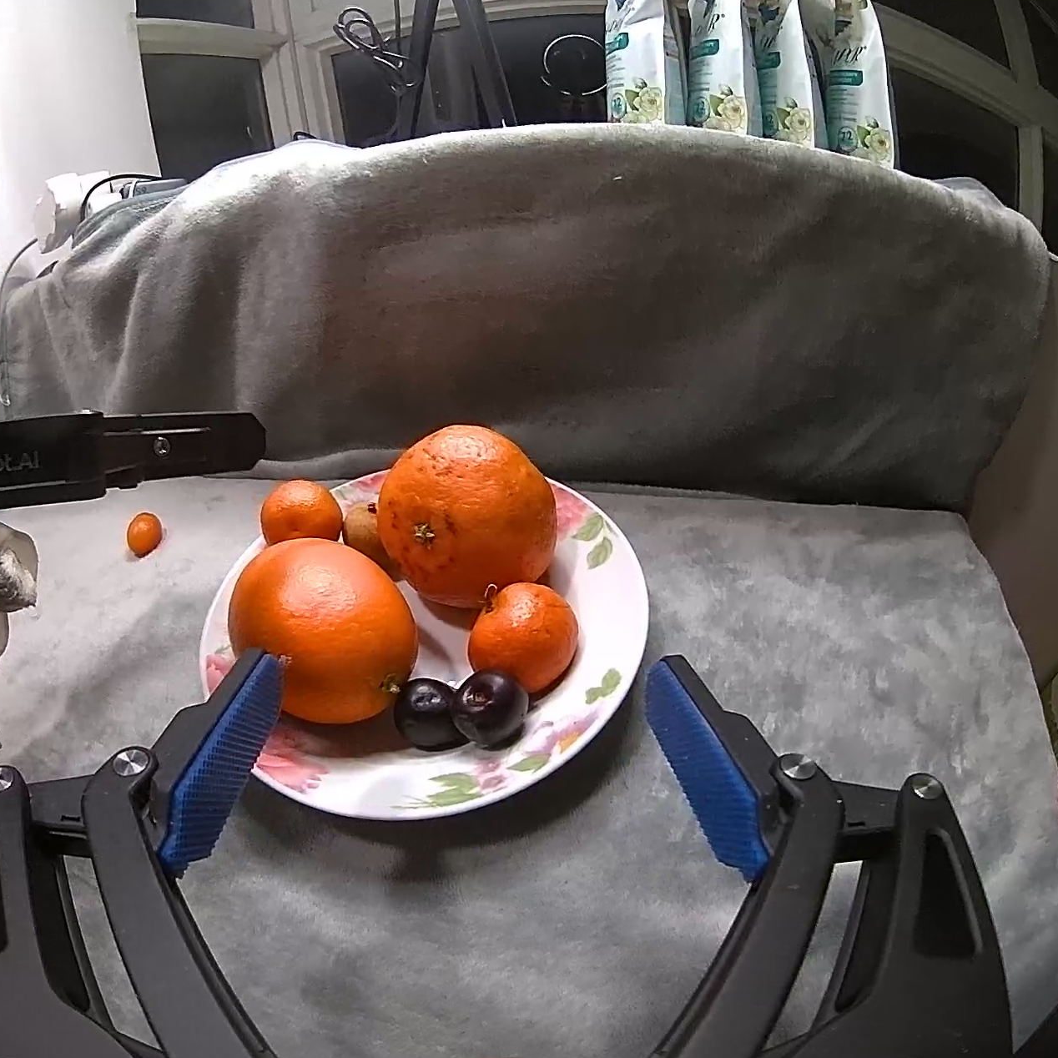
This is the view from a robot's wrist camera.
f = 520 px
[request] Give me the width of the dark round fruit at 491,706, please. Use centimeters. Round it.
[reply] Around 2 cm, I'd say.
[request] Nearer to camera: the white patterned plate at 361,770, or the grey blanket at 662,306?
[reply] Should be the white patterned plate.
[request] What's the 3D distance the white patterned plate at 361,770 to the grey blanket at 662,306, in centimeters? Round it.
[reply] Looks like 23 cm.
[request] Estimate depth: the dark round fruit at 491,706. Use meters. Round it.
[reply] 0.15 m, roughly.
